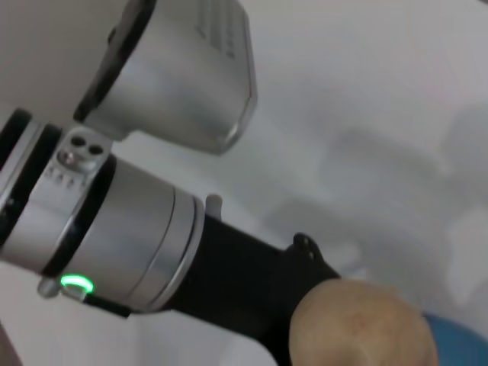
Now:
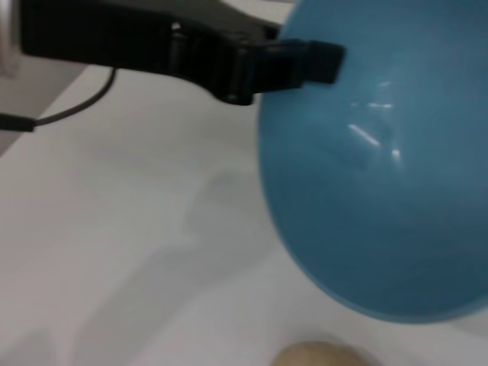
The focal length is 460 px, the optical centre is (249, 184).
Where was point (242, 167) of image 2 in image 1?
[310, 134]
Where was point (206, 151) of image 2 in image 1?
[274, 117]
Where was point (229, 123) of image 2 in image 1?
[294, 89]
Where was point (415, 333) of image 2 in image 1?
[474, 282]
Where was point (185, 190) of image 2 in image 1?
[260, 155]
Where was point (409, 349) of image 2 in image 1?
[468, 295]
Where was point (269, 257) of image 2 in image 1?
[344, 217]
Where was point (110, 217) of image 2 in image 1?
[194, 179]
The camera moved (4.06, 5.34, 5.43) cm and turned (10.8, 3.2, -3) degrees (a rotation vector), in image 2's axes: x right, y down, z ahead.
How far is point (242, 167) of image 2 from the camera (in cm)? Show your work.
Match in image 1: (310, 134)
Lens distortion: small
Corrected for the turn = (310, 134) rotated by (-10.8, -3.2, 3) degrees = (284, 224)
Shift in y = 224 - 167 = 57 px
Pixels from centre = 224 - 184 = 40 px
Depth = (focal length * move down - pixels from centre * move ahead) / shift = (460 * 5.34 - 40 * 5.43) / 57 = (2456.4 - 217.2) / 57 = 2239.2 / 57 = 39.3 cm
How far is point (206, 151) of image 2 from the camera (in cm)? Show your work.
Match in image 1: (274, 117)
Lens distortion: small
Corrected for the turn = (274, 117) rotated by (-10.8, -3.2, 3) degrees = (249, 205)
Shift in y = 205 - 151 = 54 px
Pixels from centre = 205 - 184 = 21 px
Depth = (focal length * move down - pixels from centre * move ahead) / shift = (460 * 5.34 - 21 * 5.43) / 54 = (2456.4 - 114.03) / 54 = 2342.37 / 54 = 43.4 cm
